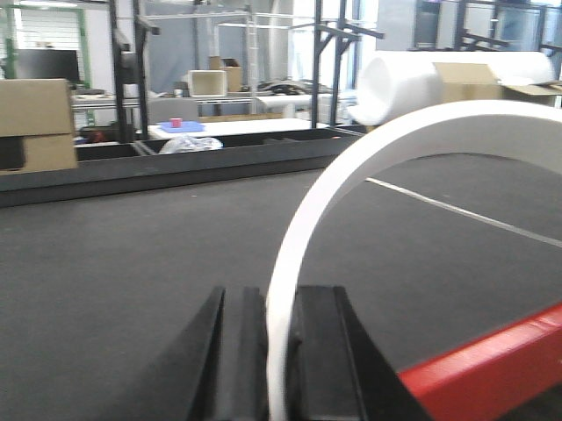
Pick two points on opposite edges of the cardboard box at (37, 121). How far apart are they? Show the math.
Real span: about 18.7 cm
Edge pixels: (37, 80), (38, 170)
Apparent span = sqrt((38 - 37)^2 + (170 - 80)^2) = 90 px
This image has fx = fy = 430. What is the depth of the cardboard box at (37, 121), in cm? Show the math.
Depth = focal length * real span / apparent span = 430 * 18.7 / 90 = 89.3 cm
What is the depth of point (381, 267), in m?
0.717
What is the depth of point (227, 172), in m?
1.268
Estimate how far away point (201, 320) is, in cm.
10.3
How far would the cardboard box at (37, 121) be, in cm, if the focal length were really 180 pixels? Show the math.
Depth = focal length * real span / apparent span = 180 * 18.7 / 90 = 37.4 cm
